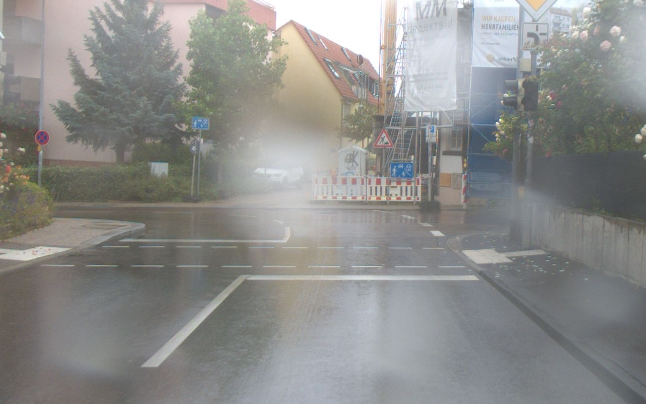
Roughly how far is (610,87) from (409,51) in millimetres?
22286

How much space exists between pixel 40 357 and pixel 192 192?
1475cm

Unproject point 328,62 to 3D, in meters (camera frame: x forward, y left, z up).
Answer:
(58.92, -0.42, 9.81)

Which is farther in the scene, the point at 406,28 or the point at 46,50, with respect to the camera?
the point at 46,50

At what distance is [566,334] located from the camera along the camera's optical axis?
7.17 m

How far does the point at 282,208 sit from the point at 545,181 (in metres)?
16.9

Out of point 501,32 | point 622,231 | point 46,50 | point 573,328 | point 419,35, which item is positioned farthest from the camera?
point 46,50

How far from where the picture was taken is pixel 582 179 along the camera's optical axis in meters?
12.2

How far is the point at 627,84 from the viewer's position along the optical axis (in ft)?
34.9

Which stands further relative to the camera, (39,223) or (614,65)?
(39,223)

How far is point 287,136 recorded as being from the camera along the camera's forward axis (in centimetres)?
5837

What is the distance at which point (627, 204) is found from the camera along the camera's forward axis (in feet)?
33.2

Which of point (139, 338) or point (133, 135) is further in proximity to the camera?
point (133, 135)

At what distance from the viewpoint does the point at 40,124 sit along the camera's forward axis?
41.2m

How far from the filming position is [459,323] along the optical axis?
8.17 metres

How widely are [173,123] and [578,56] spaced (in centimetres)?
2693

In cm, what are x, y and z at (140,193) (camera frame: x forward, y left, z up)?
(3331, 739, 37)

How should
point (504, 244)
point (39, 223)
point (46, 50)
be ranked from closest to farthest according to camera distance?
point (504, 244)
point (39, 223)
point (46, 50)

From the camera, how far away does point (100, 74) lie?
37.1 metres

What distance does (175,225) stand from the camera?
3357 centimetres

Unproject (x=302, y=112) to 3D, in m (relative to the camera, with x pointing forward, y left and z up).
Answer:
(57.94, 1.43, 6.20)

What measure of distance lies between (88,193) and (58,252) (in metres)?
19.9

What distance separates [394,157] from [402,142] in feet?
5.46
